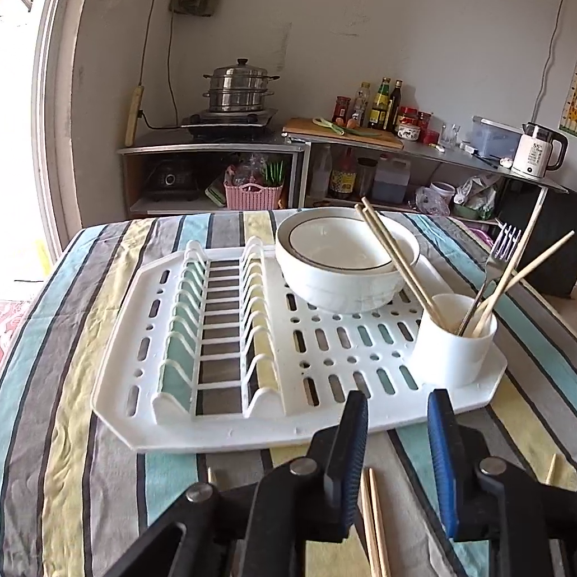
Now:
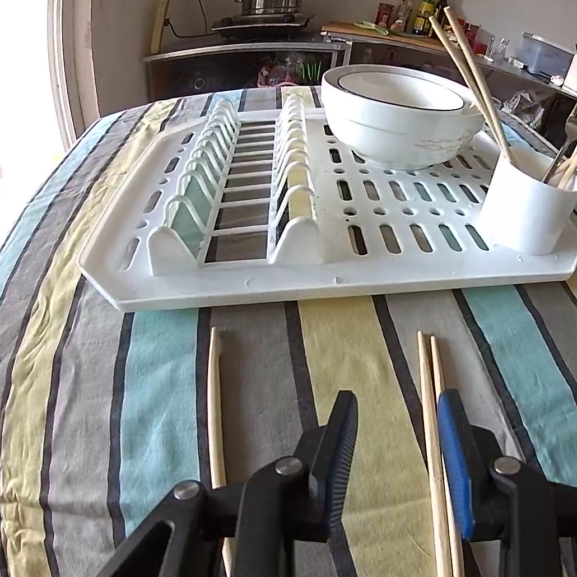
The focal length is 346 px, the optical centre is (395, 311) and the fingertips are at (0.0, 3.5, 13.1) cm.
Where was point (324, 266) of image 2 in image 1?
[287, 419]
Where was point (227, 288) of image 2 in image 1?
[215, 439]
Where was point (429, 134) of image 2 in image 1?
[366, 290]
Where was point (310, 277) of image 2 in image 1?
[277, 428]
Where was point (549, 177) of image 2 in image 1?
[467, 323]
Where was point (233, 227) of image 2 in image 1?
[214, 381]
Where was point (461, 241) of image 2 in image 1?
[394, 384]
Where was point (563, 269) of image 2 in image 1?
[483, 397]
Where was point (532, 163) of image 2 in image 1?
[454, 308]
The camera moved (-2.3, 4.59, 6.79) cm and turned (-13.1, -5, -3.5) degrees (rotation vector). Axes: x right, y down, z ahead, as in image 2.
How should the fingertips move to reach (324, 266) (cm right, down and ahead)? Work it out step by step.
Same point in image 1: (287, 419)
Lens distortion: too large to triangulate
Depth ≈ 19.9 cm
Right of the camera = (x - centre x) × depth / focal length = (324 - 395) × 19.9 / 346 = -4.1 cm
Down from the camera = (y - centre y) × depth / focal length = (266 - 311) × 19.9 / 346 = -2.6 cm
From the fingertips = (right, down, depth) - fingertips = (-4.1, -2.6, 19.9) - (0.0, 3.5, 13.1) = (-4.1, -6.1, 6.8) cm
Is that point where the fingertips would close? no
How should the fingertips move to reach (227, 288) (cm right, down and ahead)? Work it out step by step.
Same point in image 1: (215, 439)
Lens distortion: too large to triangulate
Depth ≈ 17.1 cm
Right of the camera ≈ -9.1 cm
Down from the camera ≈ -1.2 cm
From the fingertips = (right, down, depth) - fingertips = (-9.1, -1.2, 17.1) - (0.0, 3.5, 13.1) = (-9.1, -4.7, 4.0) cm
Is that point where the fingertips would close? no
